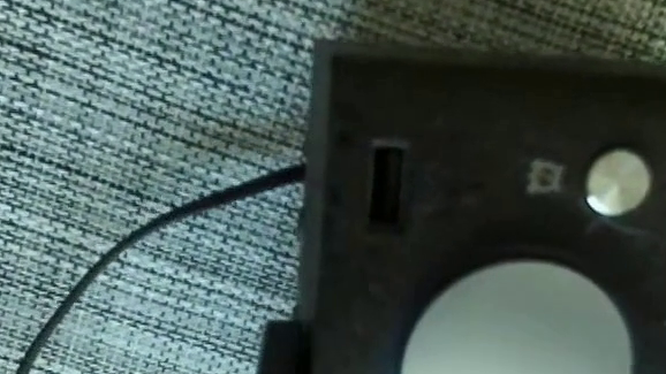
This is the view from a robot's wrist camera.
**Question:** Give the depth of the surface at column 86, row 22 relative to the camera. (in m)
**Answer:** 0.190 m.

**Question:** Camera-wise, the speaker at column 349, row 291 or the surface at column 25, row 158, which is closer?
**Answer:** The speaker at column 349, row 291 is closer to the camera.

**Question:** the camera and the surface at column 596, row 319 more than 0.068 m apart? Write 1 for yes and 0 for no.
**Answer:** 1

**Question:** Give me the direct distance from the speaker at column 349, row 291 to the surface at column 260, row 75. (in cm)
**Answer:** Estimated: 7.0 cm.

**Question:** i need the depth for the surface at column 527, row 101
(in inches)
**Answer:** 5.4 in.

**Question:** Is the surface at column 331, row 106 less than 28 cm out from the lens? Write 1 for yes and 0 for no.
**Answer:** 1

